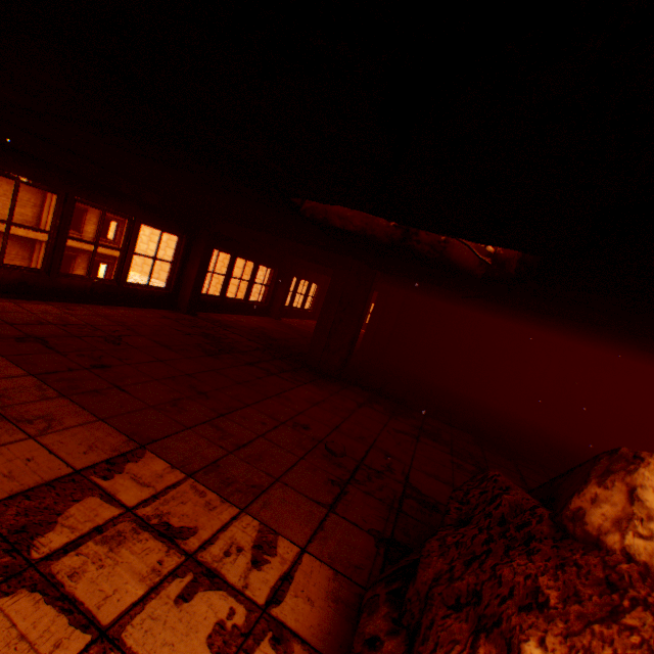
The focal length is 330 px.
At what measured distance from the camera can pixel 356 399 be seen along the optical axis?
6383 millimetres

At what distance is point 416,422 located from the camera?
6.17m

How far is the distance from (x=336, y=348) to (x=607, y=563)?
6253 millimetres

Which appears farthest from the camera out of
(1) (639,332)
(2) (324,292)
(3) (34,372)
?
(2) (324,292)

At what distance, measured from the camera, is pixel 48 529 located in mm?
1912

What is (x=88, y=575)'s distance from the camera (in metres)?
1.74

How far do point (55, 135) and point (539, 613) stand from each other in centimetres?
659

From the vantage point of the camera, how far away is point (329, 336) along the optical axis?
7430 mm

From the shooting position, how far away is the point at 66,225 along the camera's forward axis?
6055 mm

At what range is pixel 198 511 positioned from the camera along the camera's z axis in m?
2.41

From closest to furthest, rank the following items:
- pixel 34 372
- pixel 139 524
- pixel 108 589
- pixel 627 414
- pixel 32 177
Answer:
1. pixel 108 589
2. pixel 139 524
3. pixel 34 372
4. pixel 32 177
5. pixel 627 414

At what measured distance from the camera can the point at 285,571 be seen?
2152mm

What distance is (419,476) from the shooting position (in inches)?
160

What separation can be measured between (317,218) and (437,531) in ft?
10.3

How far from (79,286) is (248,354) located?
364cm

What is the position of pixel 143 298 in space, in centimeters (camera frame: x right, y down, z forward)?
(-452, -69, 806)

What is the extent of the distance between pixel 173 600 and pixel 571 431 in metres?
11.8

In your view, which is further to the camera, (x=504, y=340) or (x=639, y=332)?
(x=504, y=340)

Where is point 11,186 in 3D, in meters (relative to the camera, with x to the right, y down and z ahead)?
(-16.87, -7.52, 17.50)

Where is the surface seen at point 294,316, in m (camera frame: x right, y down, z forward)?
(-1.59, -0.53, 16.14)

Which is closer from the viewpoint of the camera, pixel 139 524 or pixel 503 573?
pixel 503 573

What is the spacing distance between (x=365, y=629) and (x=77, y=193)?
25.0 ft

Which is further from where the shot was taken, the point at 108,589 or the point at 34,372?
the point at 34,372
